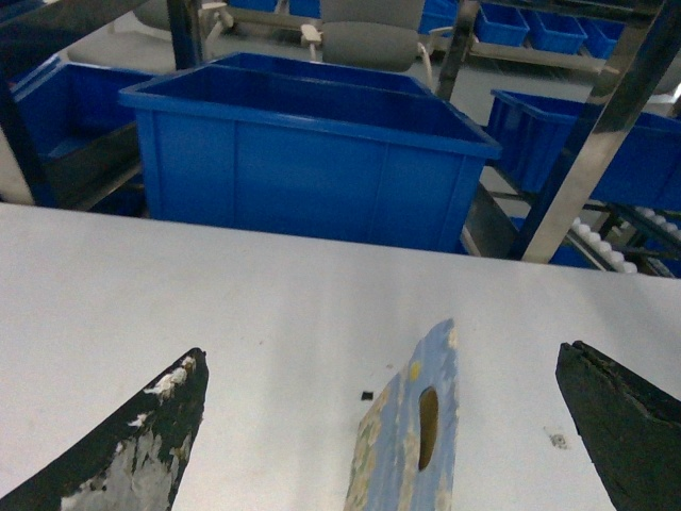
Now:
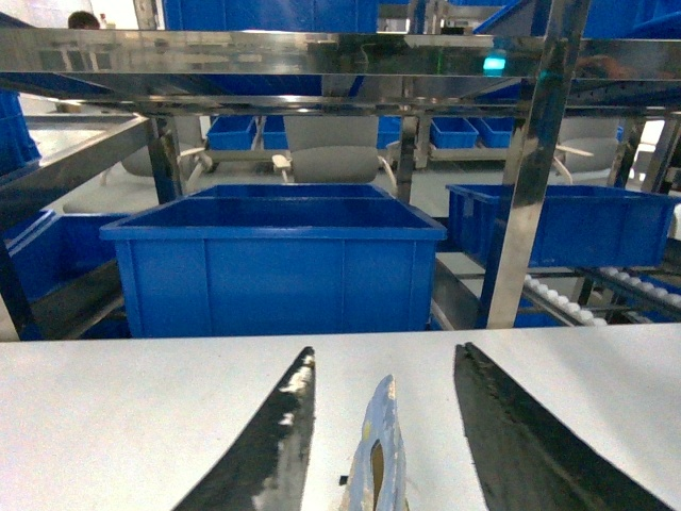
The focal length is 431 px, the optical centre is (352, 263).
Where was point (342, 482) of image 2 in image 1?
[364, 398]
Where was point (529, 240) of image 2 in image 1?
[596, 175]
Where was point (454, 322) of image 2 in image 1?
[480, 242]
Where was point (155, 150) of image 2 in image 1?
[175, 1]
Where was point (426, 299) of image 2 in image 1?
[462, 219]
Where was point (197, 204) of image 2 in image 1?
[222, 75]
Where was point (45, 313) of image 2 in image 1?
[58, 177]
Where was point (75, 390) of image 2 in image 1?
[95, 267]
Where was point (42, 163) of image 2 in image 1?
[46, 0]
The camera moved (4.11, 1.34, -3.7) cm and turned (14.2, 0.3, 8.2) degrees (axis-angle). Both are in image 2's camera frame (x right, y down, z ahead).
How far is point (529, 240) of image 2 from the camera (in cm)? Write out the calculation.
Same point in image 1: (596, 175)
Lens distortion: small
With the camera's turn undone = (596, 175) rotated by (-14.2, -0.3, -8.2) degrees = (579, 250)
Parallax in x = 579 - 529 = 50 px
Pixels from centre = 579 - 352 = 227 px
Depth = (focal length × move right - pixels from centre × move ahead) / parallax = (431 × 4.11 - 227 × (-3.7)) / 50 = (1771.41 - (-839.9)) / 50 = 2611.31 / 50 = 52.2 cm
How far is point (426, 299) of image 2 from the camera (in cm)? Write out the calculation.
Same point in image 1: (462, 219)
Lens distortion: small
With the camera's turn undone = (462, 219) rotated by (-14.2, -0.3, -8.2) degrees = (460, 311)
Parallax in x = 460 - 426 = 34 px
Pixels from centre = 460 - 352 = 108 px
Depth = (focal length × move right - pixels from centre × move ahead) / parallax = (431 × 4.11 - 108 × (-3.7)) / 34 = (1771.41 - (-399.6)) / 34 = 2171.01 / 34 = 63.9 cm
